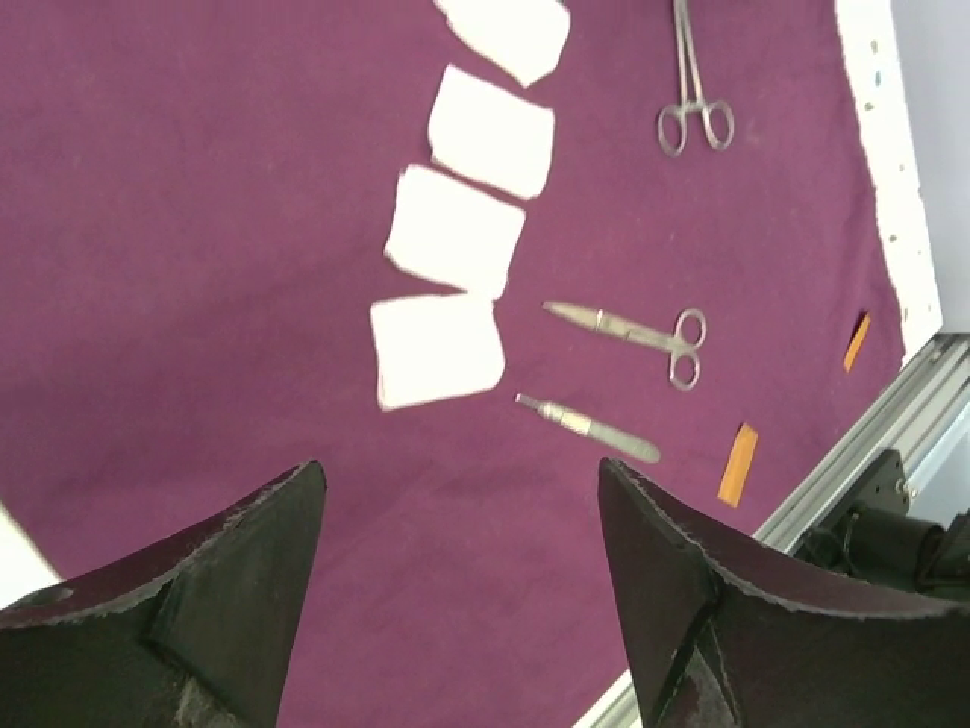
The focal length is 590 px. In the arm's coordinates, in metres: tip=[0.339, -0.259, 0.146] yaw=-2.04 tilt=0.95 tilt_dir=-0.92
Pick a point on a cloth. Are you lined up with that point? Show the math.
Cloth: pixel (203, 155)
Going straight down, the gripper lands at: (317, 417)
Error right in the picture ≈ -0.046 m
Error up in the picture ≈ 0.106 m
Picture right, in the arm's axes = (cos(yaw), sin(yaw)) = (cos(-2.04), sin(-2.04)) = (-0.452, -0.892)
Picture up, in the arm's axes = (-sin(yaw), cos(yaw)) = (0.892, -0.452)
Move = error right × picture right + error up × picture up = -0.046 × (-0.452, -0.892) + 0.106 × (0.892, -0.452) = (0.115, -0.007) m
New position = tip + move = (0.339, -0.259) + (0.115, -0.007) = (0.454, -0.266) m
Length of the move = √(0.115² + (-0.007)²) = 0.115 m
Lined up (within 0.02 m)? 0.115 ≥ 0.02, so no
